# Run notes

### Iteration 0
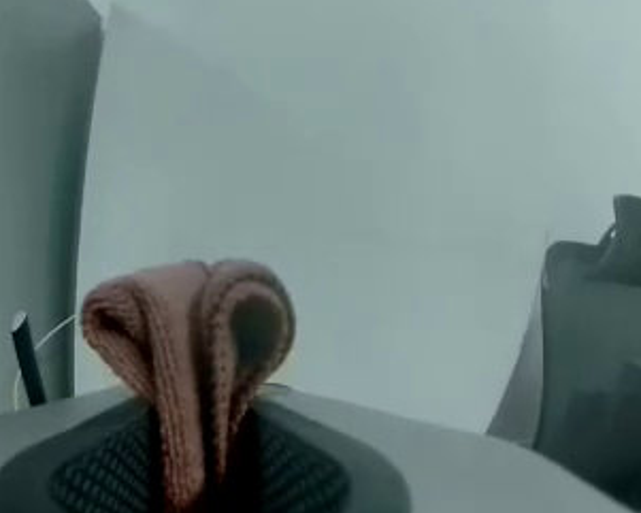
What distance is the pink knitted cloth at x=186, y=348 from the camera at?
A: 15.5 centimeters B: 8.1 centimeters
B
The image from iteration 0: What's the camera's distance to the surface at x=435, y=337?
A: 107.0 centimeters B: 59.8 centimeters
B

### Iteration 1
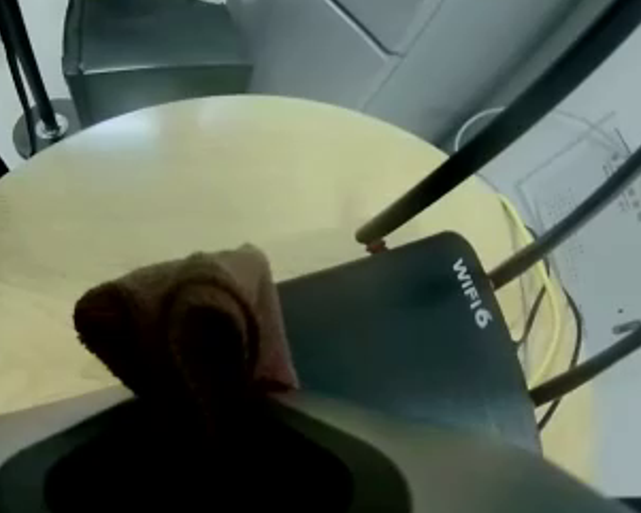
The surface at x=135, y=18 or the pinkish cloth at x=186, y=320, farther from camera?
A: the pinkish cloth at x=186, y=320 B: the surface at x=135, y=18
B
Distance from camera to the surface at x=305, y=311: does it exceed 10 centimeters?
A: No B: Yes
B
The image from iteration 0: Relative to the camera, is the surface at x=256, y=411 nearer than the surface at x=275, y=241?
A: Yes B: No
A

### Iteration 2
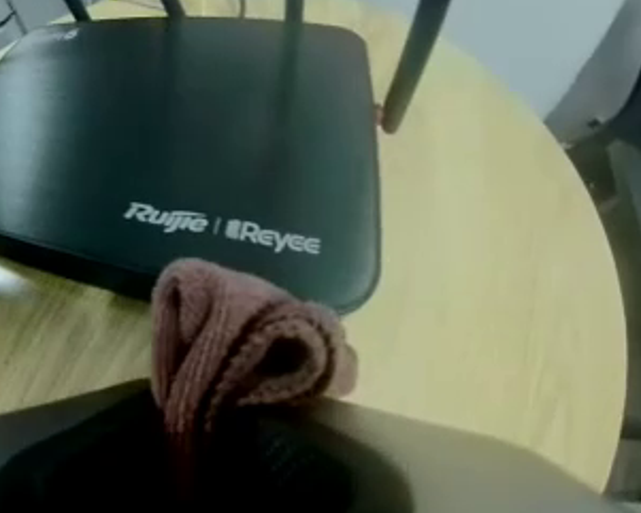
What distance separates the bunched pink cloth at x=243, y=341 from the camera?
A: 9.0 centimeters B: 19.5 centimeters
A
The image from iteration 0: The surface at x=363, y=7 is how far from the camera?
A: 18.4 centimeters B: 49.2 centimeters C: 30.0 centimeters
B
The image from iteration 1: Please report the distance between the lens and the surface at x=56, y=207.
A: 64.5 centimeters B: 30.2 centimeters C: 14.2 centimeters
C
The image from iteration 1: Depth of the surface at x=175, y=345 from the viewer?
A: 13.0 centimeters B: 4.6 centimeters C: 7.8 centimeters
C
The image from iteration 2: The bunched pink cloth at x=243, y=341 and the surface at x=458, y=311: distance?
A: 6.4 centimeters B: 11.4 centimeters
B
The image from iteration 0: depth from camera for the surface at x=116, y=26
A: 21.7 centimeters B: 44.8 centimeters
B
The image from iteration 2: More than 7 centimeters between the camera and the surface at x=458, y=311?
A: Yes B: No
A
